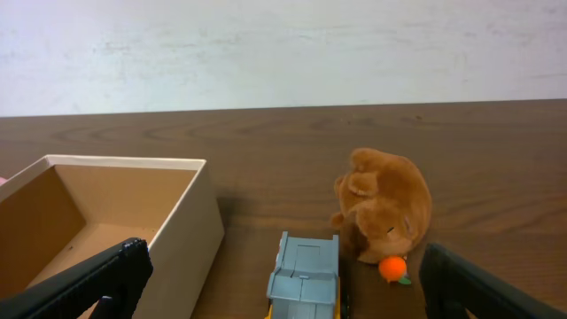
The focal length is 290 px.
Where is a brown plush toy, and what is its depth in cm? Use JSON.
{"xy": [381, 221], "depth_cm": 24.5}
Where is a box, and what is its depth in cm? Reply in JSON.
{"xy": [83, 202], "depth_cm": 33.0}
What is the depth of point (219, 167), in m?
0.441
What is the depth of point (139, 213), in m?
0.325
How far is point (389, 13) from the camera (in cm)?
50.2
